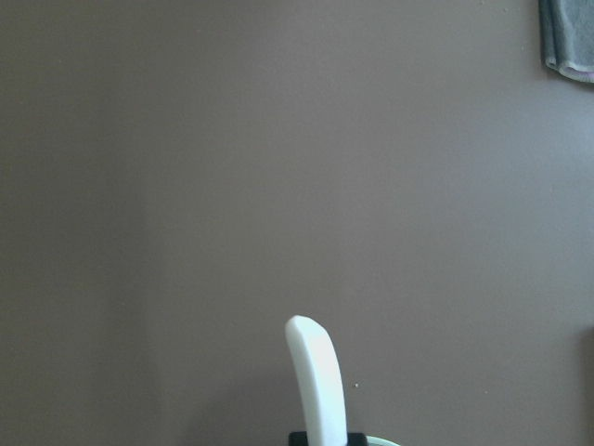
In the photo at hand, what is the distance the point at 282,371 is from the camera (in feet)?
0.938

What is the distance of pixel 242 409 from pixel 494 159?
0.285 m

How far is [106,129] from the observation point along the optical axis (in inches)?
10.77

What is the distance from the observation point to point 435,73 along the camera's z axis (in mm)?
365

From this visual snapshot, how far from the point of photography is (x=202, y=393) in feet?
0.879

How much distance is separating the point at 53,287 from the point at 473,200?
31.3cm

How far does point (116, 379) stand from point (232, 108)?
0.190 m

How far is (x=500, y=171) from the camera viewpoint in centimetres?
37.2

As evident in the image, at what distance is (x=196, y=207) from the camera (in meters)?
0.284

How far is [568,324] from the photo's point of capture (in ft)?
1.216

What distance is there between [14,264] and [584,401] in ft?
1.445

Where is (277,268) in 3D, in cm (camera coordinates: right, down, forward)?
(-1.4, 2.9, 29.5)

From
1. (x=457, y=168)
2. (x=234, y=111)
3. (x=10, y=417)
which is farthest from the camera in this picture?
(x=457, y=168)

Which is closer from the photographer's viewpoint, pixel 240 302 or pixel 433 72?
pixel 240 302

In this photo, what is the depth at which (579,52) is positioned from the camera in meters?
0.420

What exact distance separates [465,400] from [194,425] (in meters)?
0.201

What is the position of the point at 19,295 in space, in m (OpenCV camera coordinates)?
(-0.158, 0.040, 0.244)

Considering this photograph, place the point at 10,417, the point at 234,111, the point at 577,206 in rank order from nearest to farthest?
the point at 10,417 → the point at 234,111 → the point at 577,206

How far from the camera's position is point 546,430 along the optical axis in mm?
346

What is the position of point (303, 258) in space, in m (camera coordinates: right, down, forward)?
(0.004, 0.023, 0.302)

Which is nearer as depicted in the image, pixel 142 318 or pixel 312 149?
pixel 142 318

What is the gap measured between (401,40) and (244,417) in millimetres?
312
